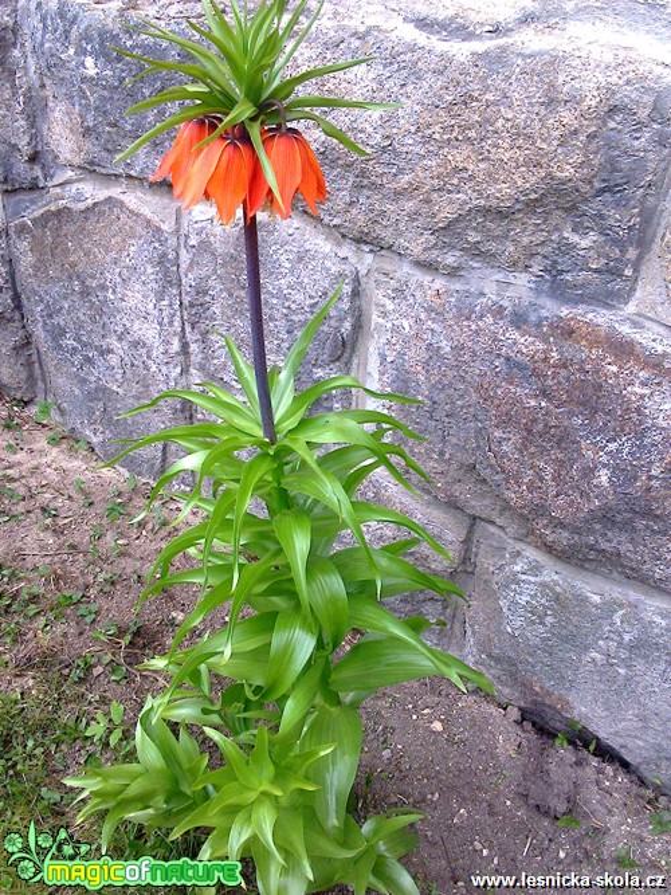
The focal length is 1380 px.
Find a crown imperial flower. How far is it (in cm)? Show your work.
Pixel: (287, 175)
Opposite edges: (283, 218), (293, 128)
Apparent size = √((293 - 283)² + (218 - 128)²) = 91 px
True size ≈ 5.2 cm
Depth = focal length · true size / apparent size = 1380 · 5.2 / 91 = 78.9 cm
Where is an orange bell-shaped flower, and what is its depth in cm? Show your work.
Pixel: (222, 175)
Opposite edges: (187, 209), (243, 129)
Apparent size = √((243 - 187)² + (209 - 129)²) = 98 px
True size ≈ 5.6 cm
Depth = focal length · true size / apparent size = 1380 · 5.6 / 98 = 78.9 cm
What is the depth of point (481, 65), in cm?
99.7
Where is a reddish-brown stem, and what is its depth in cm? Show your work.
Pixel: (256, 328)
Opposite edges: (246, 209), (273, 443)
Apparent size = √((273 - 246)² + (443 - 209)²) = 236 px
True size ≈ 15.1 cm
Depth = focal length · true size / apparent size = 1380 · 15.1 / 236 = 88.3 cm
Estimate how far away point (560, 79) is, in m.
0.961
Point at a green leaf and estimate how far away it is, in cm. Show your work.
Pixel: (397, 667)
Opposite edges: (334, 666), (483, 675)
Apparent size = √((483 - 334)² + (675 - 666)²) = 149 px
True size ≈ 10.9 cm
Depth = focal length · true size / apparent size = 1380 · 10.9 / 149 = 101.0 cm
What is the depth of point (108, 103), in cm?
130.1
